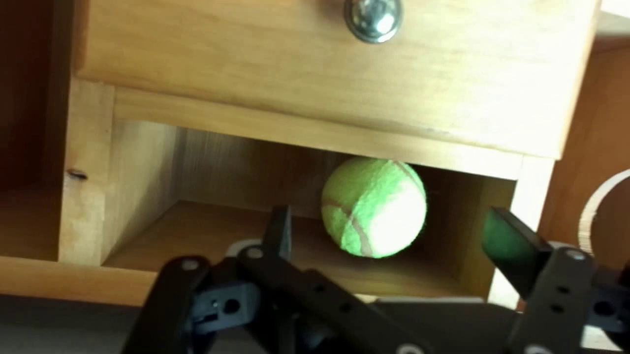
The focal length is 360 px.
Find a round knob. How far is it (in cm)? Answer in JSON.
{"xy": [374, 19], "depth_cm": 12.5}
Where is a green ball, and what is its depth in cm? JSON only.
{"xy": [374, 209], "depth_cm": 20.2}
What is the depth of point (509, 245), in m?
0.138
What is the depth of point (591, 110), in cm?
23.4
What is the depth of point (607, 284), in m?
0.110
